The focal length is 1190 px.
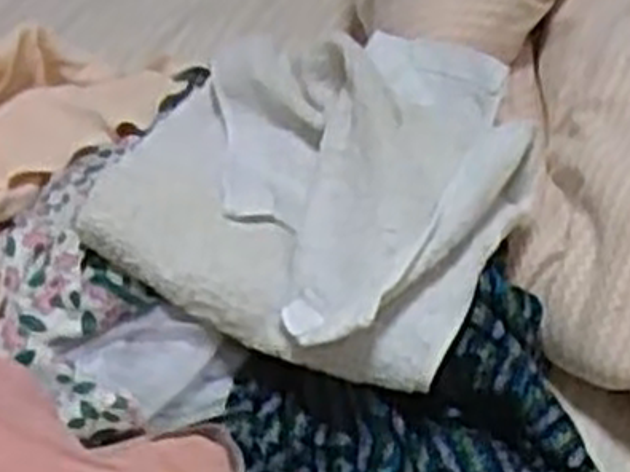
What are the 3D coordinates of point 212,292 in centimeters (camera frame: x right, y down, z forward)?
(-5.6, 3.2, 66.9)

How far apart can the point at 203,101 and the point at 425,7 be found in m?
0.172

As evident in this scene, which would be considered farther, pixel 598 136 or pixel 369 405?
pixel 598 136

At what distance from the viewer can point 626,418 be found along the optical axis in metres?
0.715

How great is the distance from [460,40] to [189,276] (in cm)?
29.1

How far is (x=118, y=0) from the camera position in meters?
1.054

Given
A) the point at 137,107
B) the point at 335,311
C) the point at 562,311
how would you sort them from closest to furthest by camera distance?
1. the point at 335,311
2. the point at 562,311
3. the point at 137,107

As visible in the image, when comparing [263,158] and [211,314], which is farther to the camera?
[263,158]

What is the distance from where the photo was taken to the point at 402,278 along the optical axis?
24.95 inches

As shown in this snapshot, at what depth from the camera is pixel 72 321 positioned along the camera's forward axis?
2.170ft

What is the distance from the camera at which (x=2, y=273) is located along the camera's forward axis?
0.669m

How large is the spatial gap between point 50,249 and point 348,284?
0.563 feet

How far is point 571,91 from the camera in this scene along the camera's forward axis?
815 mm

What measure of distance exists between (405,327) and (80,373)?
0.175 m

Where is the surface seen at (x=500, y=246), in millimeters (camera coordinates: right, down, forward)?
(109, 6, 697)

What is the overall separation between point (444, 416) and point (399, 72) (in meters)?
0.248

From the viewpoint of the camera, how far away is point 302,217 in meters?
0.707

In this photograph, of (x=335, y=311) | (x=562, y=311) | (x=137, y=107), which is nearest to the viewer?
(x=335, y=311)

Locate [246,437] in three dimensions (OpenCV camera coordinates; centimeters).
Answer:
(-3.8, 11.2, 66.1)

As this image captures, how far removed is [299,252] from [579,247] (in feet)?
0.586

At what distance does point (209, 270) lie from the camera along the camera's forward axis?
66.5 centimetres

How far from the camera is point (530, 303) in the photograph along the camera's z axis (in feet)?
2.336

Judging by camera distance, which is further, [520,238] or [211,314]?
[520,238]
